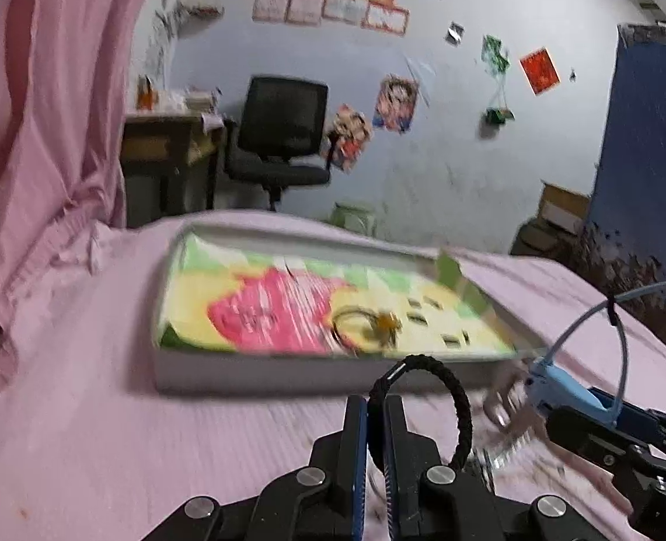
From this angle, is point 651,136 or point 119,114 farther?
point 651,136

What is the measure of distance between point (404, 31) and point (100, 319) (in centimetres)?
234.1

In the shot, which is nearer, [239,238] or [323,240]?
[239,238]

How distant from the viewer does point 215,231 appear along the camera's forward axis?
402 millimetres

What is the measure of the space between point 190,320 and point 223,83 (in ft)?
6.51

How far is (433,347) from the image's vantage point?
1.032ft

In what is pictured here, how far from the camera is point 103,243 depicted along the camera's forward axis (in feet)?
2.10

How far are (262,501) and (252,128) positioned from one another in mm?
1929

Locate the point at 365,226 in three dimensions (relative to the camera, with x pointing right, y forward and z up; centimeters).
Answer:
(18.3, 203.9, 25.4)

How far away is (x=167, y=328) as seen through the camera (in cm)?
18.1

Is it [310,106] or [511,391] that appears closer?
[511,391]

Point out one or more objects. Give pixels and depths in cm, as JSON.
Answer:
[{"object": "gold charm", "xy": [387, 323], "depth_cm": 30.3}, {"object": "watch", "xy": [560, 391], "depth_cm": 15.2}]

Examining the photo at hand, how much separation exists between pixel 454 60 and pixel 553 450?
96.77 inches

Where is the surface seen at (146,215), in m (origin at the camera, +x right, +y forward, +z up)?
(-1.070, 1.855, 0.338)

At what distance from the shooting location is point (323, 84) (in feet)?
5.98

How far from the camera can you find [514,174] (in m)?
2.42

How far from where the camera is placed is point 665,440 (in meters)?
0.12

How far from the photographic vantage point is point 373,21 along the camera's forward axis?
1829 mm
